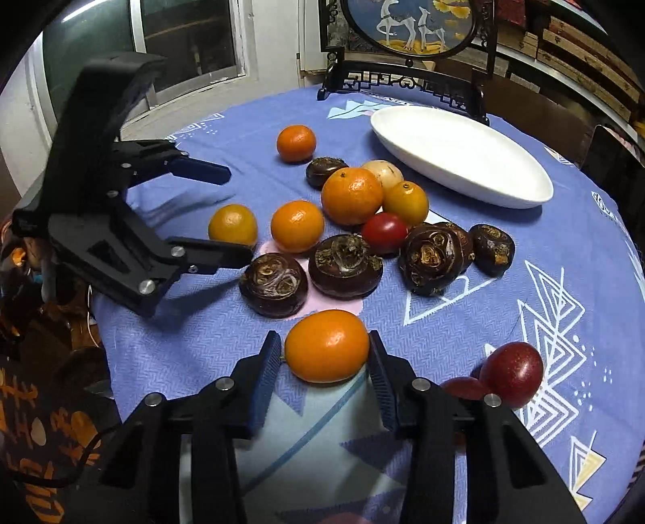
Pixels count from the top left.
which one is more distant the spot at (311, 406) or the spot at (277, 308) The spot at (277, 308).
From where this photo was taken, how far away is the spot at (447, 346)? About 12.9 cm.
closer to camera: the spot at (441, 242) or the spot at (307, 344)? The spot at (307, 344).
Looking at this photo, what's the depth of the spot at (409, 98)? About 45.8 cm.
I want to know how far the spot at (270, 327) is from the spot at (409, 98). About 59.9 cm.
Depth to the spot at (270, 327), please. About 13.8 cm.
